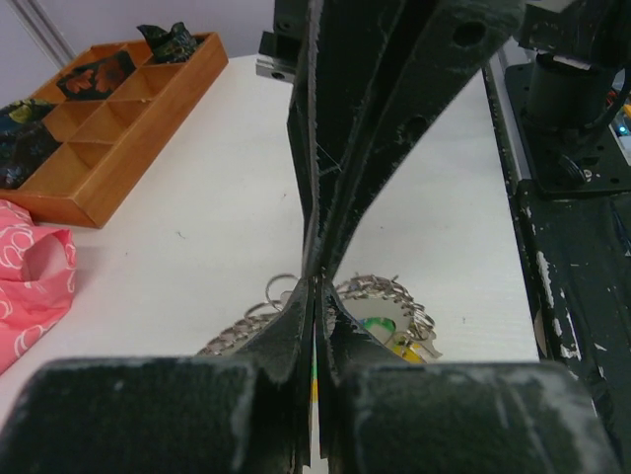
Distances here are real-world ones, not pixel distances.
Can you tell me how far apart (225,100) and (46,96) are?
0.922 ft

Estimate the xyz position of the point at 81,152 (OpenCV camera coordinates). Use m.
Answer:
(-0.294, -0.102, 0.466)

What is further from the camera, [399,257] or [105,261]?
[105,261]

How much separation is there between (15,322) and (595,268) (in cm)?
47.5

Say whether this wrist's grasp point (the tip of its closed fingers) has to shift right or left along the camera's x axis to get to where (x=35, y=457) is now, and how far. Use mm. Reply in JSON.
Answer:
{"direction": "left", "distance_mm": 19}

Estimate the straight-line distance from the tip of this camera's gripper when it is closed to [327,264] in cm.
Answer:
1.1

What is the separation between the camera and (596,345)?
239mm

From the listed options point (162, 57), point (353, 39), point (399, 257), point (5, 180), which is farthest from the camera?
point (162, 57)

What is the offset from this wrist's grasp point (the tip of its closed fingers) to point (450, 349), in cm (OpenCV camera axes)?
(8.9, 5.7, 11.0)

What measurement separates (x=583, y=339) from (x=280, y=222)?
252 mm

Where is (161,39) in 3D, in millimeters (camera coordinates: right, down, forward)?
(-229, -280, 545)

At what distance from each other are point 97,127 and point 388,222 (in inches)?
15.79

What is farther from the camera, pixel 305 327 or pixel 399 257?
pixel 399 257

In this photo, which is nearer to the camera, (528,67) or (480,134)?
(480,134)

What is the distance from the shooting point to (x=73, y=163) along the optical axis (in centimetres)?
46.5

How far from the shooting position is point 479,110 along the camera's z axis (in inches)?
16.06

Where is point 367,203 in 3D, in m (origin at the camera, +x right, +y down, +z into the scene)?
(0.016, -0.012, 0.138)

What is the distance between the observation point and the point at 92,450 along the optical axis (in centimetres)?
2.9

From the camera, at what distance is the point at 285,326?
96 mm

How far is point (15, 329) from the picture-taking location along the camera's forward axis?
330 millimetres

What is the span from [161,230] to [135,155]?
0.382 feet

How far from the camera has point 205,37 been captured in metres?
0.57

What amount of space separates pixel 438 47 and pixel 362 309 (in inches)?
5.40

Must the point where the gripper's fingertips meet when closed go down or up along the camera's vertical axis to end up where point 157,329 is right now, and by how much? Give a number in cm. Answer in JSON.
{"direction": "down", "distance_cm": 5.8}

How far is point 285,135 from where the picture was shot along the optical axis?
45.3 centimetres

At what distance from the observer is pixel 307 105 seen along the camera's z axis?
14.5 cm

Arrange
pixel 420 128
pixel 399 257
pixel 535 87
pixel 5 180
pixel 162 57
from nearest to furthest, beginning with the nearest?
pixel 420 128
pixel 399 257
pixel 535 87
pixel 5 180
pixel 162 57
